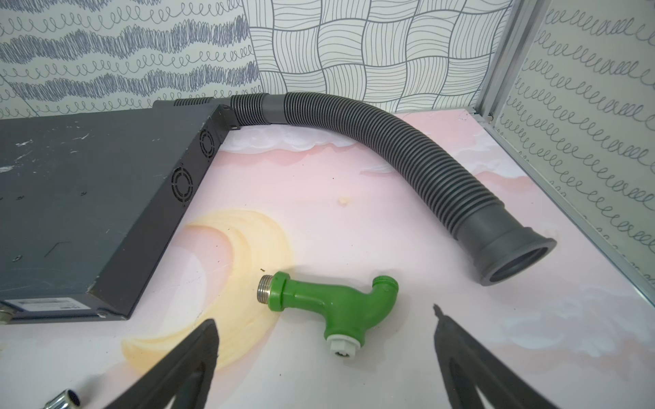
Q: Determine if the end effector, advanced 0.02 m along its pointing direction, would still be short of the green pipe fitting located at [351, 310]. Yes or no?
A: yes
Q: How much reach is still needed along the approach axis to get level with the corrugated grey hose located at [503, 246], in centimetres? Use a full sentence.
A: The forward offset of the corrugated grey hose located at [503, 246] from the gripper's fingertips along the gripper's axis is 7.2 cm.
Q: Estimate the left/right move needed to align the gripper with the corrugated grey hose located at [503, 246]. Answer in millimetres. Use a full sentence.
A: To line the gripper up with the corrugated grey hose located at [503, 246], it needs to move 128 mm right.
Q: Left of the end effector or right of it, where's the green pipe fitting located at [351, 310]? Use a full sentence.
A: To center on the green pipe fitting located at [351, 310], the arm must translate right.
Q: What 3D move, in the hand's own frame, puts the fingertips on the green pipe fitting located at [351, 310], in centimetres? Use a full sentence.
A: Measured from the fingertips in the gripper's own frame, the green pipe fitting located at [351, 310] lies 1.8 cm right, 4.7 cm down and 4.9 cm forward.
